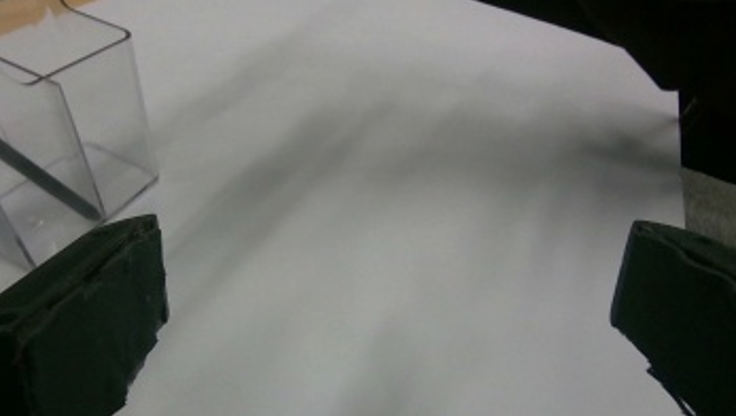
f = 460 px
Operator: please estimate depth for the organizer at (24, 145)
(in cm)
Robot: It's 17.5 centimeters away.
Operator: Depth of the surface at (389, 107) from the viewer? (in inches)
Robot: Roughly 14.0 inches from the viewpoint.
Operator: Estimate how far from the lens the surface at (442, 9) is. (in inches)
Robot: Roughly 20.0 inches.
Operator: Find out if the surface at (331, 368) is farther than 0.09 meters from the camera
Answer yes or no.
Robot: yes
